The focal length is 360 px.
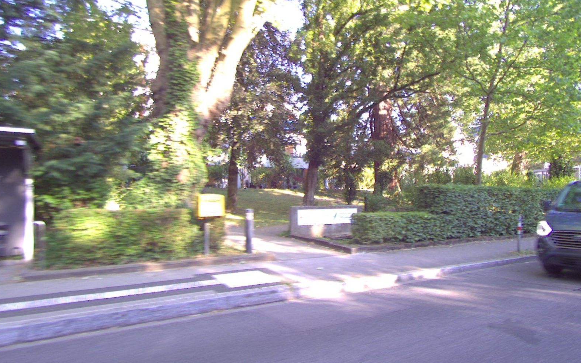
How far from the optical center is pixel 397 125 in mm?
30831

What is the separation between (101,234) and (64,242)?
0.59 meters

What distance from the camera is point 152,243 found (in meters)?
7.24

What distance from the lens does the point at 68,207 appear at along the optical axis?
7.21 meters

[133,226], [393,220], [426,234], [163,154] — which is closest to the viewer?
[133,226]

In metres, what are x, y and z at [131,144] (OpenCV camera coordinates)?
(-3.53, -0.79, 8.02)

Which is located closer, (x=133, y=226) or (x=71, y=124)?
(x=133, y=226)

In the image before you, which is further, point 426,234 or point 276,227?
point 276,227

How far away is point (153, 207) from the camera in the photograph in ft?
26.6

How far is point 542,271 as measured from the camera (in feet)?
24.9

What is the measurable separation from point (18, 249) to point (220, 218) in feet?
12.9

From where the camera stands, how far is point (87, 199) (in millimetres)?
7684

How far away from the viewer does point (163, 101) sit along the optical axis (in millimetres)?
8770

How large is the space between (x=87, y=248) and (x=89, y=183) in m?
1.37

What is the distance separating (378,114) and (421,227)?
64.8 feet

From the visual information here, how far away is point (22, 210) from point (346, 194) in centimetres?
1799

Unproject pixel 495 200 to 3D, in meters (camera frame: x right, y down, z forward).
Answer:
(6.93, 0.62, 12.32)

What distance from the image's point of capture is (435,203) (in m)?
11.0

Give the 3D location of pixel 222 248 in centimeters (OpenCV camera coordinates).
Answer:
(-156, 149, 829)

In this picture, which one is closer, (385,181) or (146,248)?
(146,248)

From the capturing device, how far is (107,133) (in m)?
7.90

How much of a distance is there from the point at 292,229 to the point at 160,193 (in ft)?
15.7

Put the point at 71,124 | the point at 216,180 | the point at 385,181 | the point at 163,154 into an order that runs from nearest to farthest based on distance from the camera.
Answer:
the point at 71,124 < the point at 163,154 < the point at 385,181 < the point at 216,180
